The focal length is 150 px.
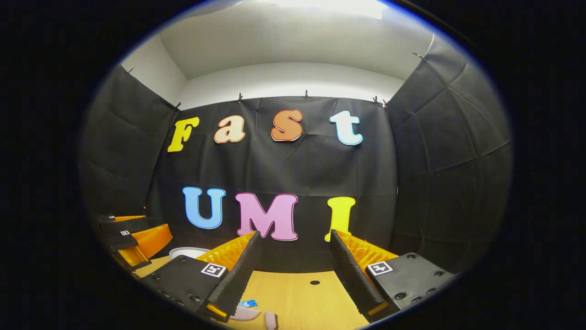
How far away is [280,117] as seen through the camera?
1061 mm

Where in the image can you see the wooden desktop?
[302, 297]

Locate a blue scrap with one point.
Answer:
[249,303]

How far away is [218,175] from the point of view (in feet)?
3.212

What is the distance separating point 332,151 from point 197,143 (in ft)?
3.716

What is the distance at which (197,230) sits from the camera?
86.5 cm

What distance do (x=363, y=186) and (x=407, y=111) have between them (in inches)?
29.60

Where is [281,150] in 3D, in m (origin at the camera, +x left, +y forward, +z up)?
(0.081, 0.973, 0.137)

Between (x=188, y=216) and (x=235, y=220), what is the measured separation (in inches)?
17.93

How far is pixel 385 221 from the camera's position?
0.764 m

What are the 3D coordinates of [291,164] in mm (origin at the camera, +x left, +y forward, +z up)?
(13, 937, 31)

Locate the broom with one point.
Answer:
(271, 320)

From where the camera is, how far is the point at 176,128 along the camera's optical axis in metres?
1.167

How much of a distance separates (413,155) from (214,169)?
141.4cm

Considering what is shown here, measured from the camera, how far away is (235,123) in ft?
3.606

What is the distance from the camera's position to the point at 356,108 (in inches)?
45.36

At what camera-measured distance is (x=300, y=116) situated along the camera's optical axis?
1.054 m

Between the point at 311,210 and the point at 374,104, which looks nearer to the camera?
the point at 311,210
